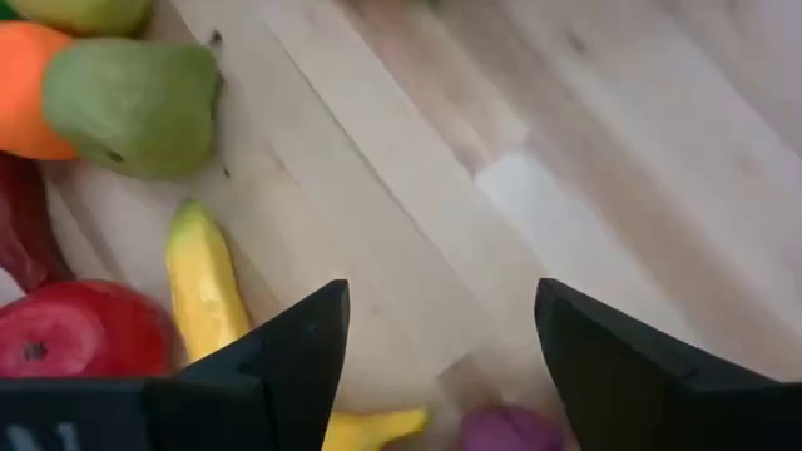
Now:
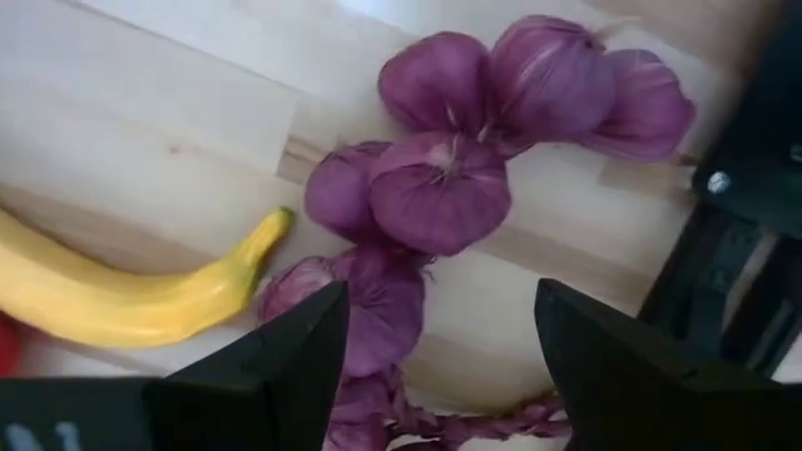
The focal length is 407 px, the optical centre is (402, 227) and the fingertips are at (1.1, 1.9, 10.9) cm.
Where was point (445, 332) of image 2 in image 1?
out of view
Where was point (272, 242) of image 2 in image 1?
[407, 434]
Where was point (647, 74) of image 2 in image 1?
out of view
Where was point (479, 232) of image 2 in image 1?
out of view
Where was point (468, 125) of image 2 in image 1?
out of view
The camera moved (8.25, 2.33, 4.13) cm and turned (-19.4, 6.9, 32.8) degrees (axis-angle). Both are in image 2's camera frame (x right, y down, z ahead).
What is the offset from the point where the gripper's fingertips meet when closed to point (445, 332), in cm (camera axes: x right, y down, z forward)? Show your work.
In image 1: out of view, so can't triangulate
Estimated depth ≈ 23.1 cm
Right of the camera = (x − centre x) × depth ÷ focal length = (445 − 402) × 23.1 ÷ 407 = 2.4 cm
Down from the camera = (y − centre y) × depth ÷ focal length = (332 − 227) × 23.1 ÷ 407 = 6.0 cm
Offset = (right, down, depth) − fingertips = (2.4, 6.0, 23.1) − (1.1, 1.9, 10.9) = (1.3, 4.1, 12.2) cm
Between the fingers? no
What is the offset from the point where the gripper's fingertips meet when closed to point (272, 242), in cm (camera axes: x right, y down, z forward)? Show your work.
In image 1: (407, 434)
Lens distortion: small
Without the rotation = (407, 434) rotated by (19.4, -6.9, -32.8) degrees = (426, 268)
Disparity in x = 426 − 272 = 154 px
Pixels from centre = 426 − 402 = 24 px
Depth = (focal length × move right − pixels from centre × move ahead) ÷ disparity = (407 × 8.25 − 24 × 4.13) ÷ 154 = (3357.75 − 99.12) ÷ 154 = 3258.63 ÷ 154 = 21.2 cm
Right of the camera = (x − centre x) × depth ÷ focal length = (272 − 402) × 21.2 ÷ 407 = -6.8 cm
Down from the camera = (y − centre y) × depth ÷ focal length = (242 − 227) × 21.2 ÷ 407 = 0.8 cm
Offset = (right, down, depth) − fingertips = (-6.8, 0.8, 21.2) − (1.1, 1.9, 10.9) = (-7.9, -1.1, 10.3) cm
Between the fingers? no
